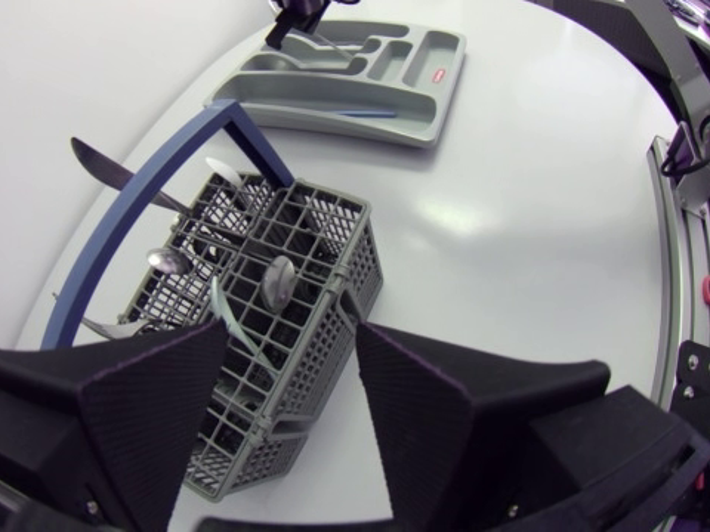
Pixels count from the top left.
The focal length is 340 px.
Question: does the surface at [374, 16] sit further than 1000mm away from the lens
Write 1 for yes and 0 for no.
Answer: 0

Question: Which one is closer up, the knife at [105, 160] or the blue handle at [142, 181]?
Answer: the blue handle

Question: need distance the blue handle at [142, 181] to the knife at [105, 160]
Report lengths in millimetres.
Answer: about 89mm

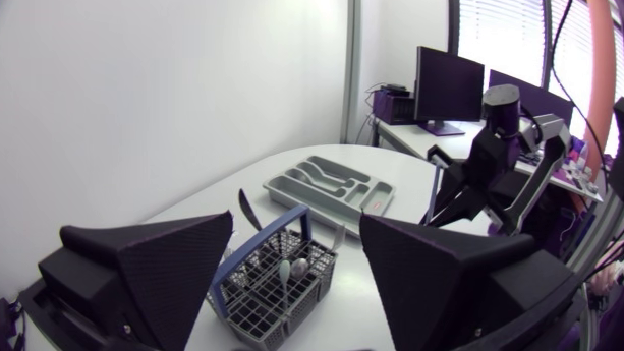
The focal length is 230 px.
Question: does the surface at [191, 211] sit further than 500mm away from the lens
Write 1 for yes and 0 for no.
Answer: 1

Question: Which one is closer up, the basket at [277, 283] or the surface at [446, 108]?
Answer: the basket at [277, 283]

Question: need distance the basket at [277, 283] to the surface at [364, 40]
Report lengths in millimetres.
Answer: about 1795mm

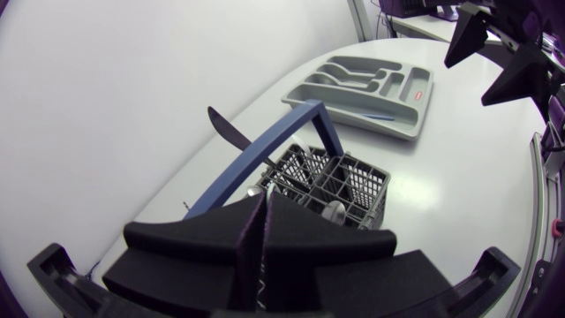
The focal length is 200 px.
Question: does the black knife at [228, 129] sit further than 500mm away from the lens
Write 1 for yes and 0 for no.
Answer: 0

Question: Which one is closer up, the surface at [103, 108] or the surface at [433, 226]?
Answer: the surface at [433, 226]

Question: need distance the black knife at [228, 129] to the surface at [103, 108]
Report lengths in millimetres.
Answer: about 473mm

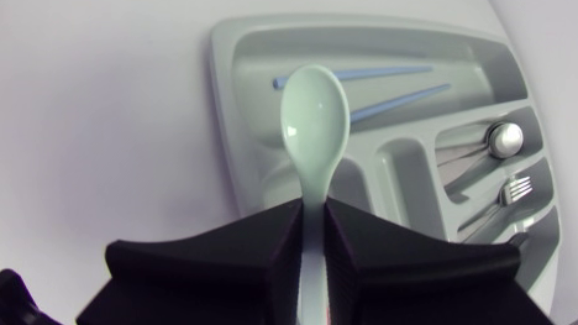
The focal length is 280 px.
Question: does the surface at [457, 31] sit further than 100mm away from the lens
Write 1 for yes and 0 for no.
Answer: 1

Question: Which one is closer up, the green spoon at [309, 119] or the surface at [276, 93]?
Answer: the green spoon at [309, 119]

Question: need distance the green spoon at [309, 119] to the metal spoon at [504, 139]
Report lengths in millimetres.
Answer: about 282mm

